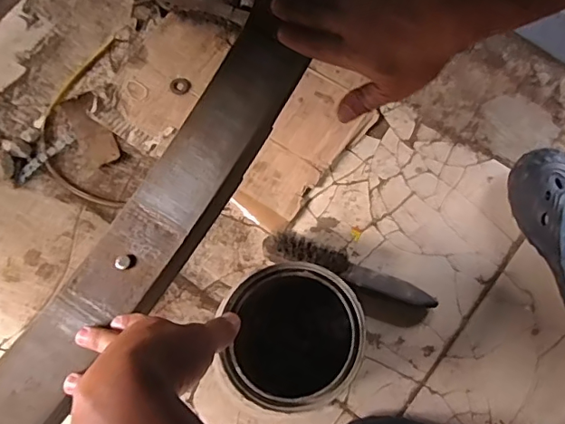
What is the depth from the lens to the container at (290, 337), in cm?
59.6
